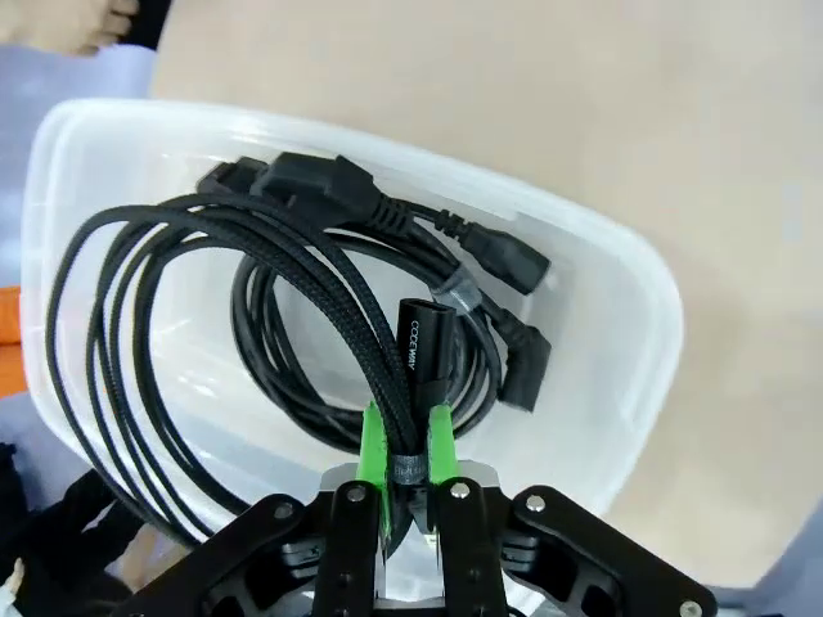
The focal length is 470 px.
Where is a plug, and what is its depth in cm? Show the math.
Location: (530, 350)
Opposite edges: (504, 402), (527, 325)
Size in pixels = √((527 - 504)² + (402 - 325)²) = 80 px
True size ≈ 4.2 cm
Distance from the camera = focal length × true size / size in pixels = 470 × 4.2 / 80 = 24.7 cm
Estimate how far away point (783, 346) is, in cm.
23.0
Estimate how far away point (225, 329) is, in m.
0.32
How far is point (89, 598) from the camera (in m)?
0.86
